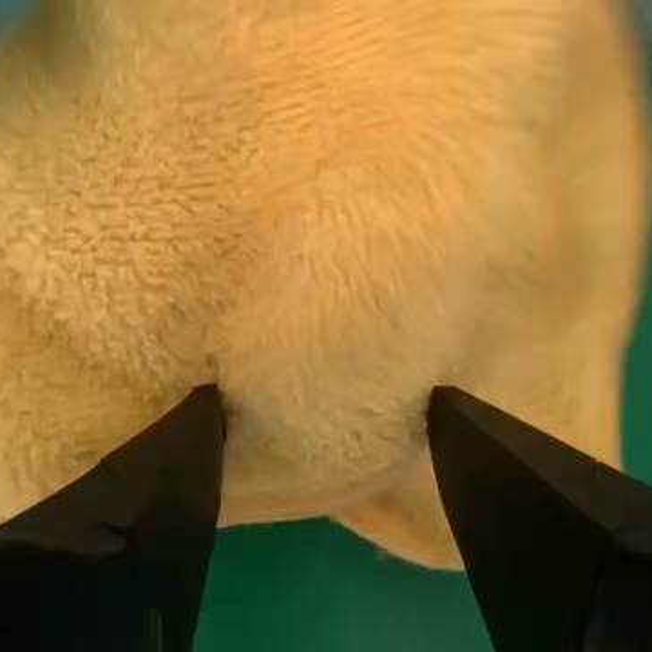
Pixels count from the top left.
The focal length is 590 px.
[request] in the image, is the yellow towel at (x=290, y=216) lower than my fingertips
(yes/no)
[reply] No.
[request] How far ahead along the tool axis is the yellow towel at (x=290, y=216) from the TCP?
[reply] Around 14 mm forward.
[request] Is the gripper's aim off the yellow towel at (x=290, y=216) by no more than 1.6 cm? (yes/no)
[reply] no
